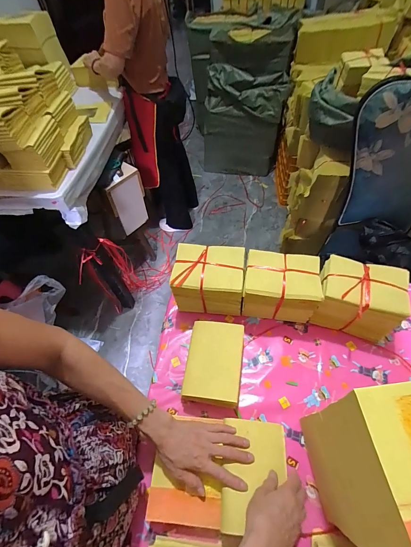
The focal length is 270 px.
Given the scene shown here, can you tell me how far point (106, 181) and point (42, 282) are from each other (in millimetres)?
503

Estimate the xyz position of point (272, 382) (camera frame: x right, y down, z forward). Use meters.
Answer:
(0.151, 0.245, 0.598)

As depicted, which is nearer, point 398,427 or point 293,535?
point 398,427

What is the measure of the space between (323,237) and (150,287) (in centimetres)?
102.7

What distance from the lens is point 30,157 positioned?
2.710 feet

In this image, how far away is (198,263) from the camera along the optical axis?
61.0 centimetres

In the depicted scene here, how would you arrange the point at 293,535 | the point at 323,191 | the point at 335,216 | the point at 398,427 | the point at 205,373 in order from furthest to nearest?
the point at 335,216 > the point at 323,191 > the point at 205,373 > the point at 293,535 > the point at 398,427

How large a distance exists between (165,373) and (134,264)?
1.209 metres

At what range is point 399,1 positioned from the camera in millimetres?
1445

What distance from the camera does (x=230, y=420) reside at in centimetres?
49.7

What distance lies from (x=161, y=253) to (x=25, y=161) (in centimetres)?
99.3

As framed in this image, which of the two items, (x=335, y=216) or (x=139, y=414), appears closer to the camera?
(x=139, y=414)

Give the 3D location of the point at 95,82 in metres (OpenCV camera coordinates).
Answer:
(-0.503, -0.870, 1.255)

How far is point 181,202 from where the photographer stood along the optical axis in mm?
1822

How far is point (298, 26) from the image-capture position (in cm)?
140.9

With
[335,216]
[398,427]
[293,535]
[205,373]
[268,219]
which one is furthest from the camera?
[268,219]

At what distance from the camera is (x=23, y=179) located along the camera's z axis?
878 mm

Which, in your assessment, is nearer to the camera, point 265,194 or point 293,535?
point 293,535

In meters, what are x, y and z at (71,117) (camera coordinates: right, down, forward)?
(-0.504, -0.588, 1.036)

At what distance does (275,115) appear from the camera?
5.530 feet

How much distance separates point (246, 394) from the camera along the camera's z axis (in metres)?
0.587

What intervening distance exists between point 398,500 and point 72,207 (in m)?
1.007

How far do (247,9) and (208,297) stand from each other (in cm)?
226.6
